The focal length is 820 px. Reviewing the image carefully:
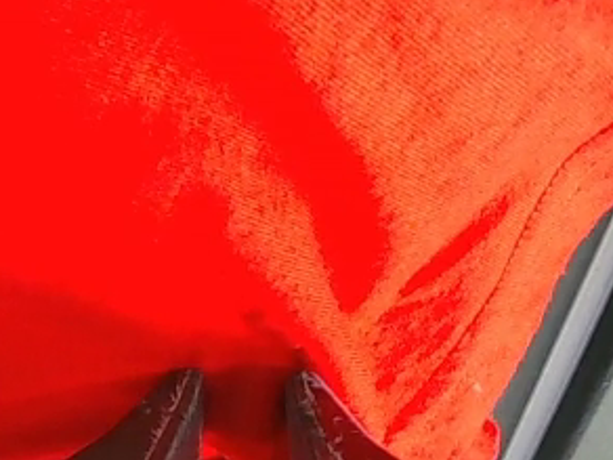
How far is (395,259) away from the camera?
0.456 ft

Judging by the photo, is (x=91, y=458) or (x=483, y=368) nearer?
(x=91, y=458)

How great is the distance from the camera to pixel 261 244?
12.5cm

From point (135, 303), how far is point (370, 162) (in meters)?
0.041

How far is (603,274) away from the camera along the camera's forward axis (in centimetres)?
20.9

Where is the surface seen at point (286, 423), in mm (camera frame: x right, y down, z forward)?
(-4, 35, 147)

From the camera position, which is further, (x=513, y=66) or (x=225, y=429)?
(x=225, y=429)

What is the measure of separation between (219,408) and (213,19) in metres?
0.070

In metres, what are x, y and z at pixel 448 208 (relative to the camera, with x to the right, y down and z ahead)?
(0.024, -0.003, 0.140)

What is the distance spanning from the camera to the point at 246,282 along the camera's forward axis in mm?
127

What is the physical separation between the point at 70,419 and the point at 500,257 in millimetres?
84

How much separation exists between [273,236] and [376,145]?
2.0cm

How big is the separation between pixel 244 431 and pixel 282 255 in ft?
0.132

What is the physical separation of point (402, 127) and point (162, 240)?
0.039 m

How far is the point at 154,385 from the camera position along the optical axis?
137mm

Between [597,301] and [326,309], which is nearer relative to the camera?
[326,309]

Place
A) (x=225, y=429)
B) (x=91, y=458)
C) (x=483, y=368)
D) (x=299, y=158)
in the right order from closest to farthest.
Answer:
(x=91, y=458) < (x=299, y=158) < (x=225, y=429) < (x=483, y=368)

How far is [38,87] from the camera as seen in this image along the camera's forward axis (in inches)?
3.93

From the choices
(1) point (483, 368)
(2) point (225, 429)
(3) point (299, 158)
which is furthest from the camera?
(1) point (483, 368)

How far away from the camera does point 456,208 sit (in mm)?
142

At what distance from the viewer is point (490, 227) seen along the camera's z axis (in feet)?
0.493

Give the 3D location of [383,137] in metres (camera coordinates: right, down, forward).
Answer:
(0.011, -0.013, 0.123)

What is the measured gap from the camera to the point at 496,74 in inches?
5.01
